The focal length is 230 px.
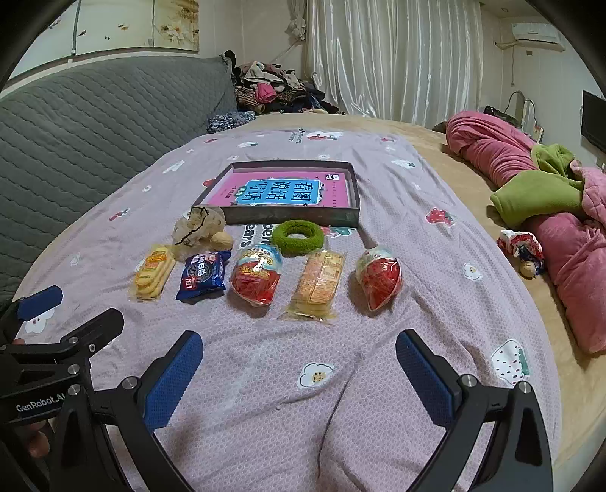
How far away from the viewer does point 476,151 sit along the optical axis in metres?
0.62

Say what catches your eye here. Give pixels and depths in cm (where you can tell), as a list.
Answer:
- blue Oreo pack (203,275): 27.3 cm
- dark shallow box (299,217): 38.4 cm
- yellow biscuit pack (153,275): 26.4 cm
- pink book (282,191): 47.4 cm
- green ring (298,235)
- red egg-shaped pack (256,277): 23.5 cm

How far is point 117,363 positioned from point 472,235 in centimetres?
58.3

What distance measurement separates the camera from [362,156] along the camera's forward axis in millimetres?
610

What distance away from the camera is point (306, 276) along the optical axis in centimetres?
25.0

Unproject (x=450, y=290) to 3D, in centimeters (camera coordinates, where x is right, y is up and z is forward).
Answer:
(19.0, -3.3, 25.0)

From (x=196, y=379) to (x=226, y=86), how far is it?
1870mm

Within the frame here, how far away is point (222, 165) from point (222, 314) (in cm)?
51.8

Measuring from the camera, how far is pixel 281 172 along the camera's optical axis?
1.805 feet

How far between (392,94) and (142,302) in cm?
289.0

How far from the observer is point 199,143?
2.713 feet

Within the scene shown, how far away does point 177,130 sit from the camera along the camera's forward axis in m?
0.91

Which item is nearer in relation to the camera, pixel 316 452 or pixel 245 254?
pixel 316 452

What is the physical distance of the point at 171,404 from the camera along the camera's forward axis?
2.71 inches

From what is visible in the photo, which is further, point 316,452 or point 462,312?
point 462,312

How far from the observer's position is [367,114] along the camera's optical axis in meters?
2.12

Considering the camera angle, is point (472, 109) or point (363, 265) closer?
point (363, 265)

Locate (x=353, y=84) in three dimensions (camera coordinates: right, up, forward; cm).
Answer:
(56.3, 194.1, 191.3)
